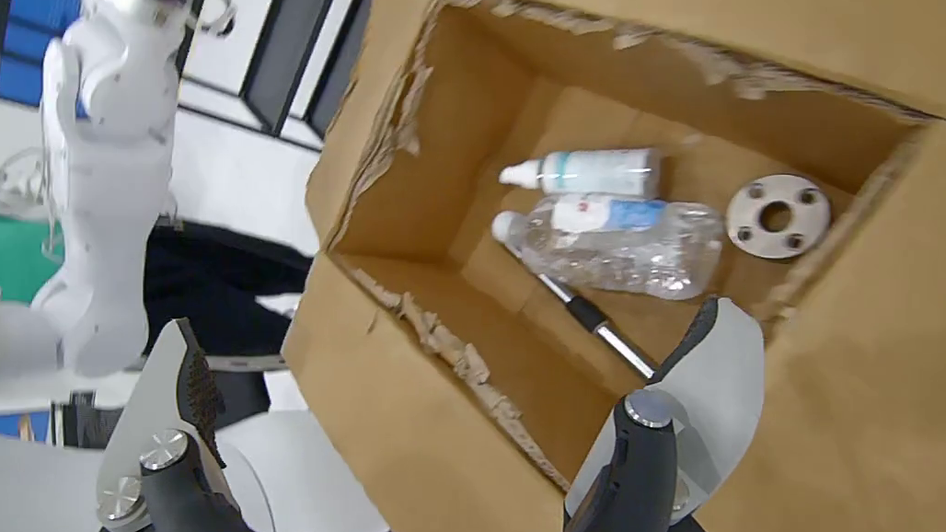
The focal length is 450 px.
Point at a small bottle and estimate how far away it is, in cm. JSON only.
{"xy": [589, 170], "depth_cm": 36.2}
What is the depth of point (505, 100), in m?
0.432
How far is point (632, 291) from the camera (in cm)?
34.8
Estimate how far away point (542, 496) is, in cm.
25.1
